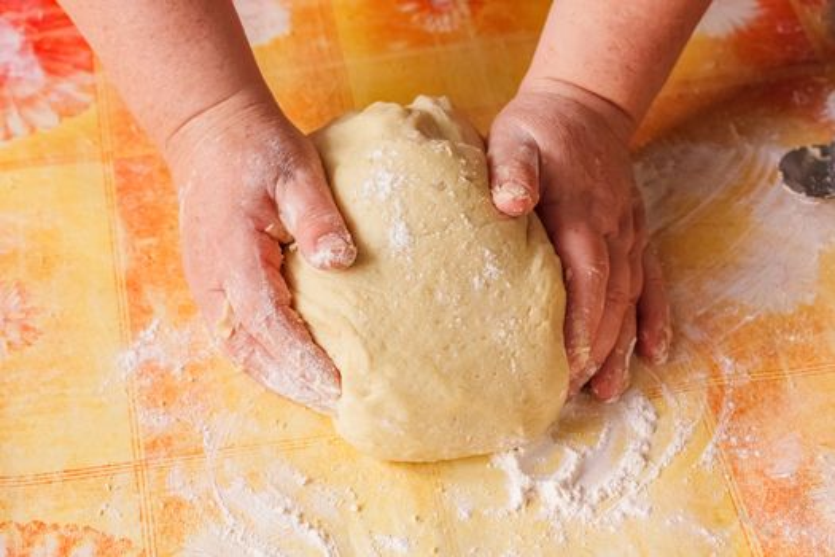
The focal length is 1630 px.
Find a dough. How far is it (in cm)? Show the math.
Location: (433, 295)
Endpoints: (385, 104), (471, 454)
Apparent span = √((471 − 385)² + (454 − 104)²) = 360 px
Physical span ≈ 20.0 cm
Depth = focal length × physical span / apparent span = 1630 × 20.0 / 360 = 90.6 cm
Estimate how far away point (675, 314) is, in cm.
102.5
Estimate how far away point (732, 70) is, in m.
1.166
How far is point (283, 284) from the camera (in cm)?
91.2
